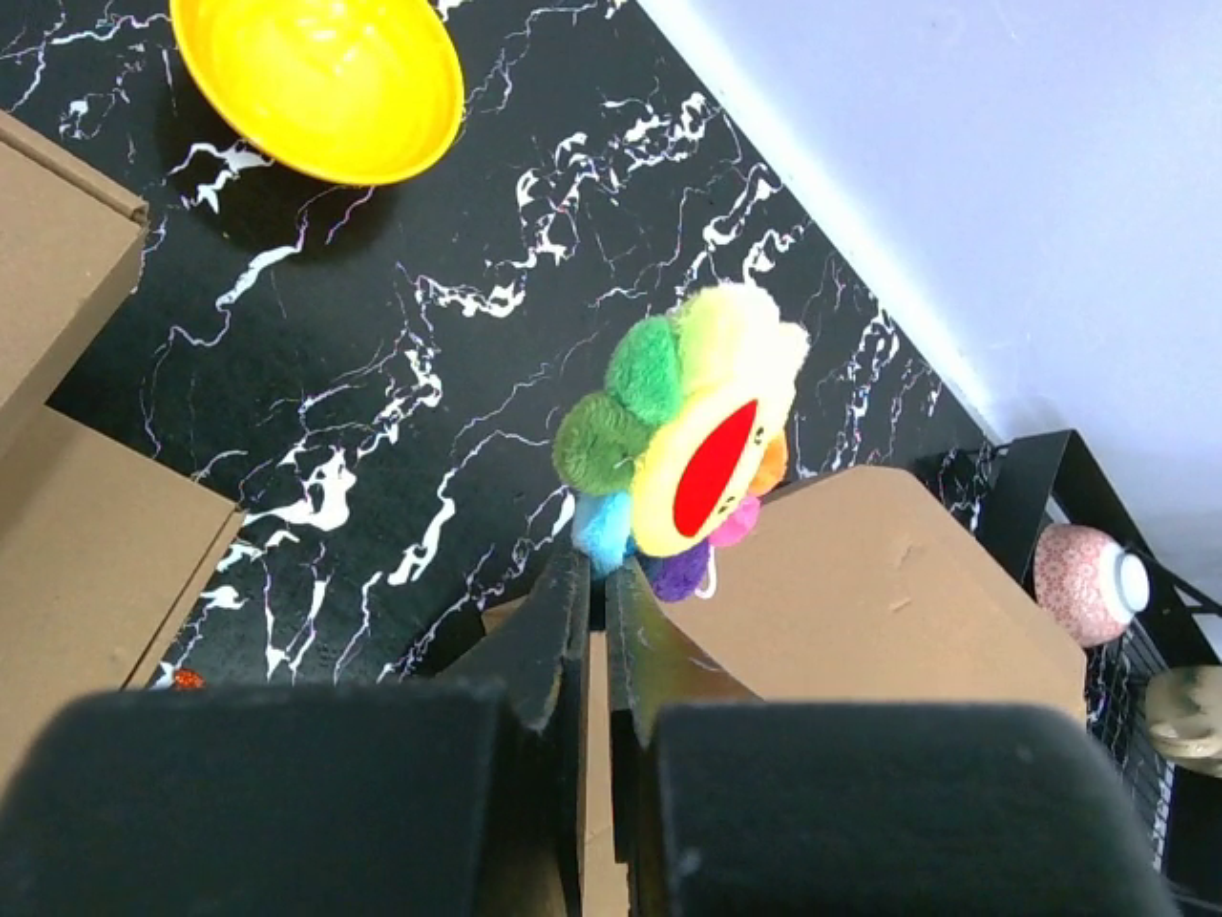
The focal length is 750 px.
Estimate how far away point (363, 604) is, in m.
0.351
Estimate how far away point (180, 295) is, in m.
0.328
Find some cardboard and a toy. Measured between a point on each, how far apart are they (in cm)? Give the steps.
Cardboard: at (111, 543), depth ≈ 24.8 cm
Toy: at (673, 453), depth ≈ 12.9 cm
Offset across the image ≈ 18.2 cm
Depth offset = 24.8 − 12.9 = 11.9 cm
Straight-line distance = √(offset across the image² + depth offset²) = √(18.2² + 11.9²) = 21.7 cm
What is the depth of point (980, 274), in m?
0.593
